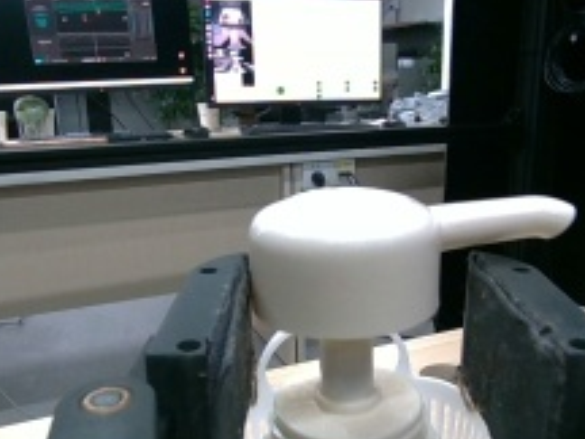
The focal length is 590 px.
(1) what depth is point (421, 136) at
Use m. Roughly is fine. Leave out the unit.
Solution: 1.4
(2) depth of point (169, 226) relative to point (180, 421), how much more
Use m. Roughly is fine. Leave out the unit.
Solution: 1.7
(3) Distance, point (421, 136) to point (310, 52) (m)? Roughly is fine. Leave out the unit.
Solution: 0.7
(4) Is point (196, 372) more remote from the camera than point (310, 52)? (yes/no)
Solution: No
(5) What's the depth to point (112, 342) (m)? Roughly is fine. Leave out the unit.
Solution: 2.3
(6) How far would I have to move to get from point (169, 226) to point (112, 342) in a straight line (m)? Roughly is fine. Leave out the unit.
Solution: 0.8
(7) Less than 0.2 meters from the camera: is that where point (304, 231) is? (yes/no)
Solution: Yes
